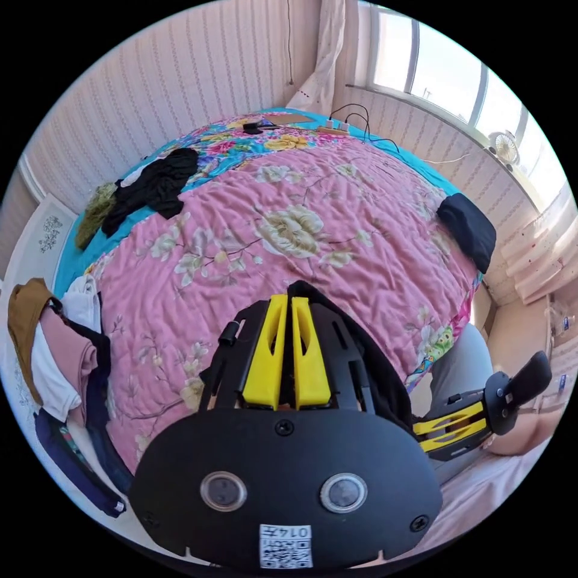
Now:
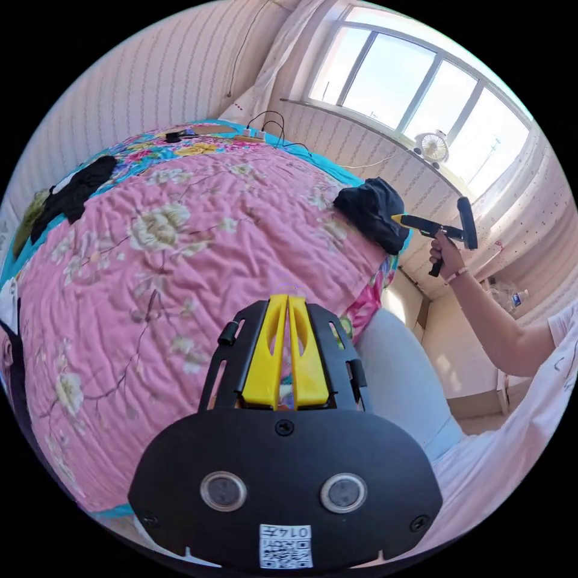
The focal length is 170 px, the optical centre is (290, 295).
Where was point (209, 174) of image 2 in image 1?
[322, 176]
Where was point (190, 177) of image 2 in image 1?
[303, 178]
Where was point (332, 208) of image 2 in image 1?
[435, 218]
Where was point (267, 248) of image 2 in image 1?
[398, 263]
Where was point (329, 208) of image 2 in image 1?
[433, 218]
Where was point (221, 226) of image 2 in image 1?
[359, 238]
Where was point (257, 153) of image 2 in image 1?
[352, 150]
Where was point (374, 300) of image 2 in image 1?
[467, 313]
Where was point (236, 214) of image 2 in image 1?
[364, 225]
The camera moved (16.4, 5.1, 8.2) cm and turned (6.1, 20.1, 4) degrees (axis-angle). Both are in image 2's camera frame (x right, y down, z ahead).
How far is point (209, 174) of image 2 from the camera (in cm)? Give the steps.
Same point in image 1: (322, 176)
Lens distortion: too large to triangulate
Estimated depth ~ 43.2 cm
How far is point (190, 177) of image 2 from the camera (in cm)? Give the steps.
Same point in image 1: (303, 178)
Lens distortion: too large to triangulate
Estimated depth ~ 40.4 cm
